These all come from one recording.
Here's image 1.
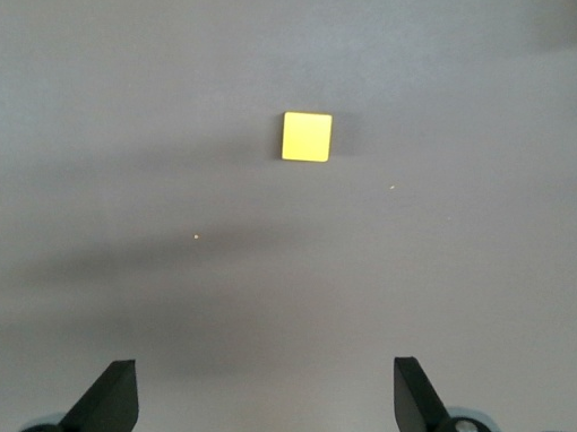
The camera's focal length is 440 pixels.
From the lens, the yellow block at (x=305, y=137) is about 46.3cm away.
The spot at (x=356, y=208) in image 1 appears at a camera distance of 53.1cm.
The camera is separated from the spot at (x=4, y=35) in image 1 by 48.1cm.
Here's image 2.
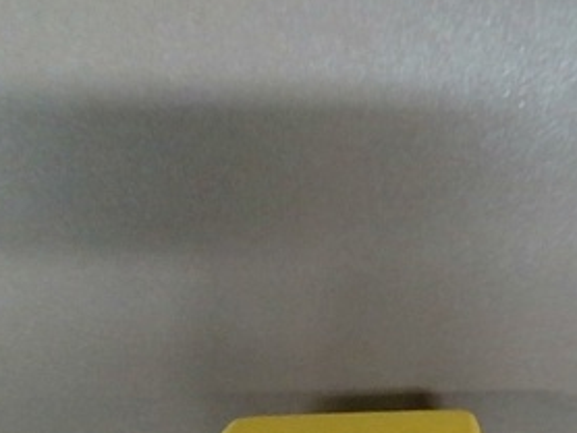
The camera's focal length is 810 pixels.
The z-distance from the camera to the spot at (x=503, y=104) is 15.8cm.
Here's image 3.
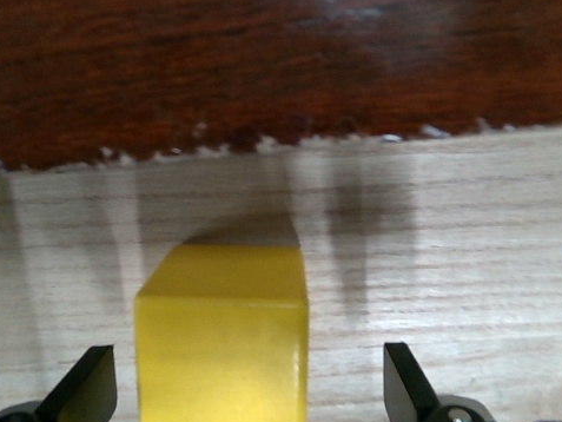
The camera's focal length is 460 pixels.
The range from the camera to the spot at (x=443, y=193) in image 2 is 16.2cm.
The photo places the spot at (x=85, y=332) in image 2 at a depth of 17.5cm.
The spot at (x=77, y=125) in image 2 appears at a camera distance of 17.0cm.
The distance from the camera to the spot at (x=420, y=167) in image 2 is 16.2cm.
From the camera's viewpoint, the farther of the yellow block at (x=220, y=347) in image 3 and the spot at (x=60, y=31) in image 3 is the yellow block at (x=220, y=347) in image 3.
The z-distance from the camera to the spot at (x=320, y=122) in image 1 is 45.9cm.
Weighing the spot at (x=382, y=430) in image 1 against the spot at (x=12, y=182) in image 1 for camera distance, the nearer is the spot at (x=12, y=182) in image 1.
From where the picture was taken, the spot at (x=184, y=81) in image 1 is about 49.3cm away.
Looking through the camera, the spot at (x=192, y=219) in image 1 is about 53.7cm away.
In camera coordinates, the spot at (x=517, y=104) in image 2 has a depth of 15.8cm.
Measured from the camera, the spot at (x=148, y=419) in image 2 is 17.6cm away.
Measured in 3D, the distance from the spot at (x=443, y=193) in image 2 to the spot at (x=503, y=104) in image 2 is 2.1cm.
